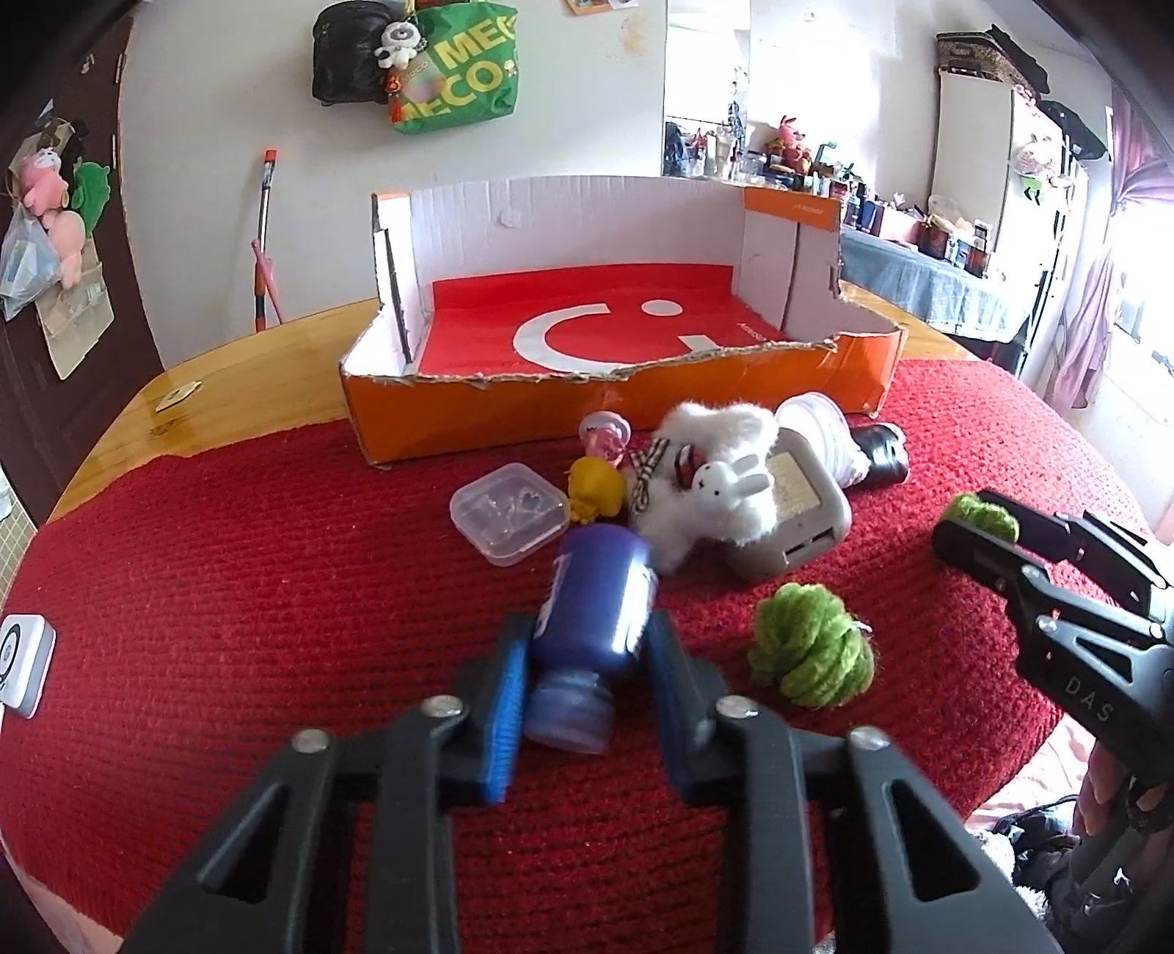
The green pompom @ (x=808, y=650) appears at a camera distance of 0.10m.
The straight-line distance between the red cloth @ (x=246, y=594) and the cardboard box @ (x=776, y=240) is 0.40m.
